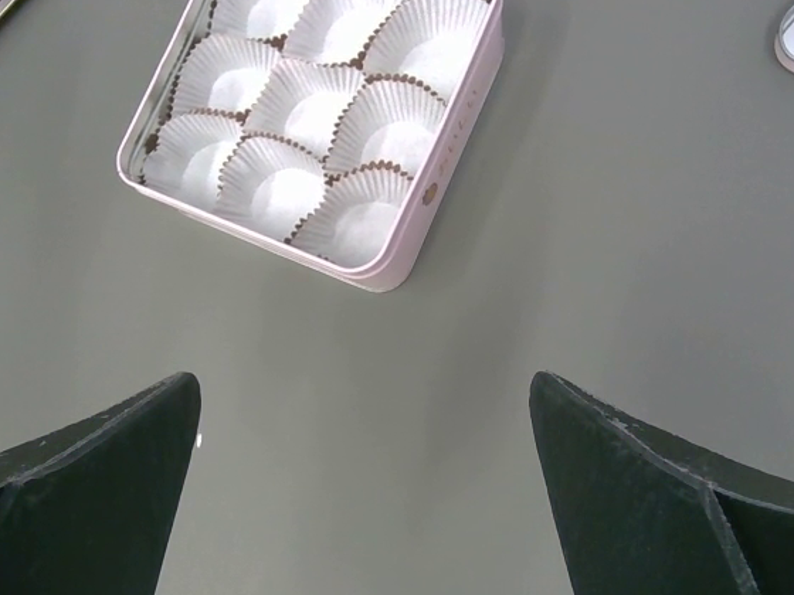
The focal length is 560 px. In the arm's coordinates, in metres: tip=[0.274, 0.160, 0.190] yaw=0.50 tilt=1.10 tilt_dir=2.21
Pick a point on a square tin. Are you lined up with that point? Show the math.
Square tin: pixel (450, 146)
Going straight down, the gripper lands at: (446, 405)
Error right in the image ≈ 0.010 m
Error up in the image ≈ 0.139 m
Image right, in the arm's axes = (cos(yaw), sin(yaw)) = (cos(0.50), sin(0.50)) = (0.878, 0.479)
Image up, in the arm's axes = (-sin(yaw), cos(yaw)) = (-0.479, 0.878)
Move = error right × image right + error up × image up = 0.010 × (0.878, 0.479) + 0.139 × (-0.479, 0.878) = (-0.058, 0.127) m
Target = tip + move = (0.274, 0.160) + (-0.058, 0.127) = (0.216, 0.287) m
Length of the move = √((-0.058)² + 0.127²) = 0.140 m
Lined up (within 0.02 m)? 0.140 ≥ 0.02, so no
